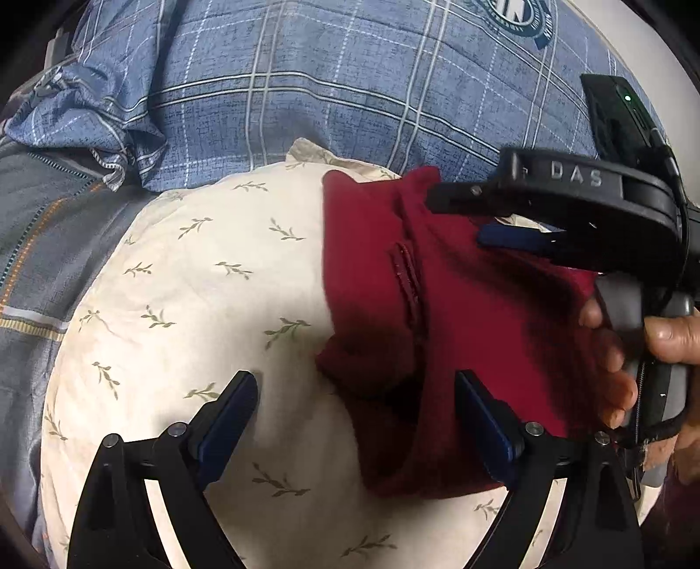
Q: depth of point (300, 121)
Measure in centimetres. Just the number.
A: 20.4
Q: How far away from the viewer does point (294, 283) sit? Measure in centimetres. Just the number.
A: 15.6
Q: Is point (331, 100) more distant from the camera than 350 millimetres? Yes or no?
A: No.
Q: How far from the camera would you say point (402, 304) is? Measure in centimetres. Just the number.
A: 14.0
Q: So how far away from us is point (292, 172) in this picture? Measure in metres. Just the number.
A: 0.206
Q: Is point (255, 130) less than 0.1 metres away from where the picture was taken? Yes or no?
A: No.
